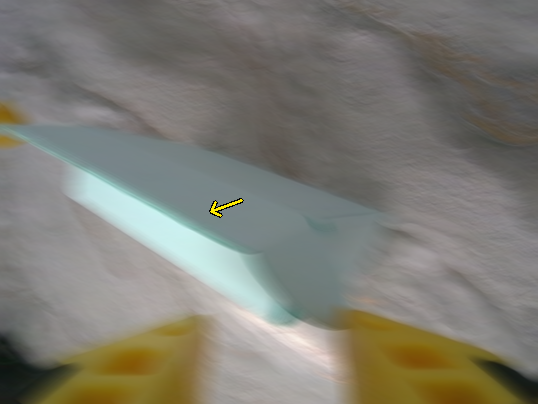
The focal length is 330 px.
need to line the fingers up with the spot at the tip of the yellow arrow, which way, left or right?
left
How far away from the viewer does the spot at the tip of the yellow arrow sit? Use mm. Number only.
100
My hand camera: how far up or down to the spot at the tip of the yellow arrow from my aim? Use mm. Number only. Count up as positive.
+27
